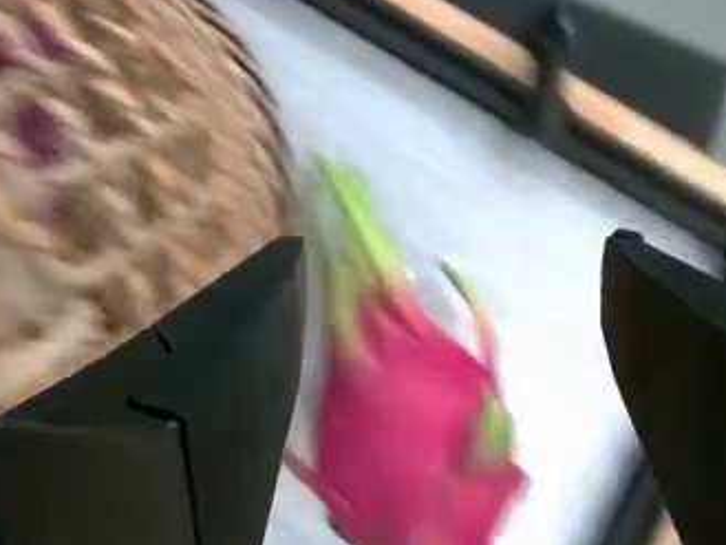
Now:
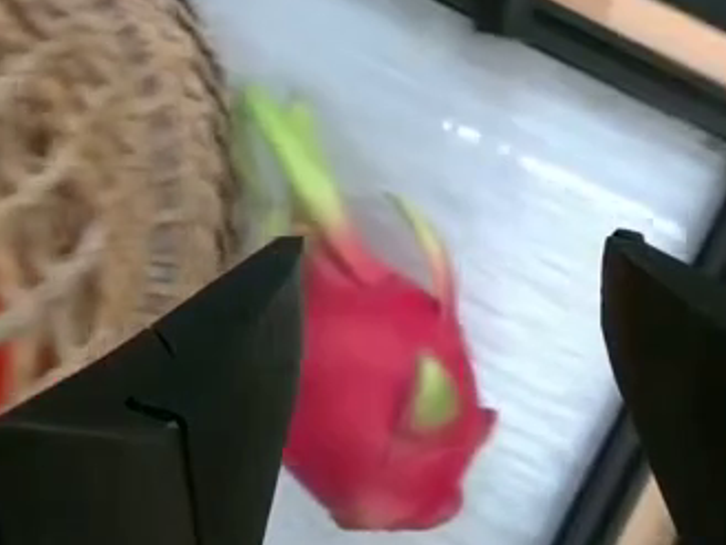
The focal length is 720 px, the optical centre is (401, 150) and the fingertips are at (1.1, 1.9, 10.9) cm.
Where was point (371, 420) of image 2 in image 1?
[428, 463]
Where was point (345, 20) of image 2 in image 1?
[402, 117]
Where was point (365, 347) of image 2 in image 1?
[423, 397]
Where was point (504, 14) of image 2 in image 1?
[539, 123]
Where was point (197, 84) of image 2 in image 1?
[263, 155]
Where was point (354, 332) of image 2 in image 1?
[413, 383]
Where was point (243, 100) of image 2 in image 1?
[313, 173]
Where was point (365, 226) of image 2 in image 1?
[421, 290]
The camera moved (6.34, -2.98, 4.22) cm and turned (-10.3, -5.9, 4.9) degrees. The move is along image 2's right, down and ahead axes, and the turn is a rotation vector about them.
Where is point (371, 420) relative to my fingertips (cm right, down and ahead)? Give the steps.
In image 1: (428, 463)
Lens distortion: small
With the camera's turn undone = (428, 463) rotated by (10.3, 5.9, -4.9) degrees = (519, 315)
Disparity in x = 519 − 371 = 148 px
Pixels from centre = 519 − 401 = 118 px
Depth = (focal length × move right − pixels from centre × move ahead) / disparity = (720 × 6.34 − 118 × 4.22) / 148 = (4564.8 − 497.96) / 148 = 4066.84 / 148 = 27.5 cm
Right of the camera = (x − centre x) × depth / focal length = (371 − 401) × 27.5 / 720 = -1.1 cm
Down from the camera = (y − centre y) × depth / focal length = (420 − 150) × 27.5 / 720 = 10.3 cm
Offset = (right, down, depth) − fingertips = (-1.1, 10.3, 27.5) − (1.1, 1.9, 10.9) = (-2.2, 8.4, 16.6) cm
If I closed now, would that point be between the fingertips? no
